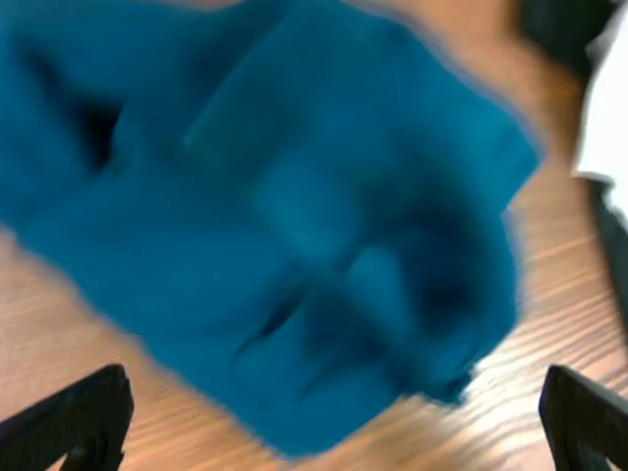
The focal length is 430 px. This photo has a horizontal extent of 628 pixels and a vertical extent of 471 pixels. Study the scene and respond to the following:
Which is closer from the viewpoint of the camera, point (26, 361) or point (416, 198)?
point (416, 198)

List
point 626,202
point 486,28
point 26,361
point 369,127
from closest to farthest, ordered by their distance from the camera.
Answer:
point 369,127
point 26,361
point 486,28
point 626,202

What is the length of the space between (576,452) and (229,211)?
141mm

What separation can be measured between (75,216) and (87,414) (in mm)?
113

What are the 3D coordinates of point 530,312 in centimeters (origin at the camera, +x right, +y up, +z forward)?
(16.7, -5.9, 31.7)

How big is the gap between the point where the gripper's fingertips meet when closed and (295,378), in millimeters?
109

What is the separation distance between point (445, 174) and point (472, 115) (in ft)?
0.390

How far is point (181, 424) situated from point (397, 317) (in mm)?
130

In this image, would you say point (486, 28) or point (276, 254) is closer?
point (276, 254)

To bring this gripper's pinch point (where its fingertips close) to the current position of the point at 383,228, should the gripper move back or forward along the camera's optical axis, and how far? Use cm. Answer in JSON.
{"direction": "forward", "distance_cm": 8.3}

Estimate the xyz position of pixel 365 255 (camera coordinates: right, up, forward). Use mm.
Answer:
(22, -8, 177)

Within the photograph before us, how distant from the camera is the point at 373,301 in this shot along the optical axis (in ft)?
0.588

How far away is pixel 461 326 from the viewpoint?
7.17 inches

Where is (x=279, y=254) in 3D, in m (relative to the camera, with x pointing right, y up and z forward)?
(-0.015, -0.008, 0.184)

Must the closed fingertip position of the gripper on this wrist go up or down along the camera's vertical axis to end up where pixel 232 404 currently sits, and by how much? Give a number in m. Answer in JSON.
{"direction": "down", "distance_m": 0.042}

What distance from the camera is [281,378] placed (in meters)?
0.196

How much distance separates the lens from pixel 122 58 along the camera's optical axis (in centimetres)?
16.9

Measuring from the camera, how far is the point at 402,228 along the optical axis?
0.586ft

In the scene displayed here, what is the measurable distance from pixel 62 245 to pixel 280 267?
0.087 meters

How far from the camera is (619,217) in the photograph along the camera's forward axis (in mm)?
351

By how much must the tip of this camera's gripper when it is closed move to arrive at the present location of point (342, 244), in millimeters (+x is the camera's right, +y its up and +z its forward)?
(7, 30, 82)

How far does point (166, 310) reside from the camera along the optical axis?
179 mm

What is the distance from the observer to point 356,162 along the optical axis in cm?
17.0

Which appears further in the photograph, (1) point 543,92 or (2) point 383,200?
(1) point 543,92

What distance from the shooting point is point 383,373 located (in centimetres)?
21.7

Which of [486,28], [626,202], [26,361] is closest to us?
[26,361]

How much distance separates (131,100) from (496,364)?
286 mm
